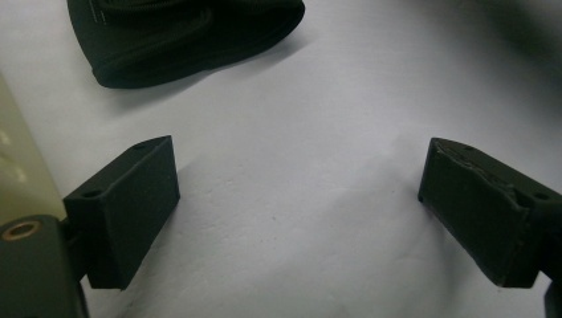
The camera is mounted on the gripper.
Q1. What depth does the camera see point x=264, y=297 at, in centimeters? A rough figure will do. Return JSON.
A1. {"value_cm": 9}

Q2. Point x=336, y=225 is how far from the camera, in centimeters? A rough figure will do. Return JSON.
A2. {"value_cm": 10}

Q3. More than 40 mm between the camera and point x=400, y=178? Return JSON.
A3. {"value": true}

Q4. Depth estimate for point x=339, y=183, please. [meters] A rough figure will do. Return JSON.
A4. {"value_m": 0.10}

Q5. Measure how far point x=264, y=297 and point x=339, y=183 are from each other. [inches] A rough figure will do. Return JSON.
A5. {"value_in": 2}

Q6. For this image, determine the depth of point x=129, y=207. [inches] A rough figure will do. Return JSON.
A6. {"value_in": 3}

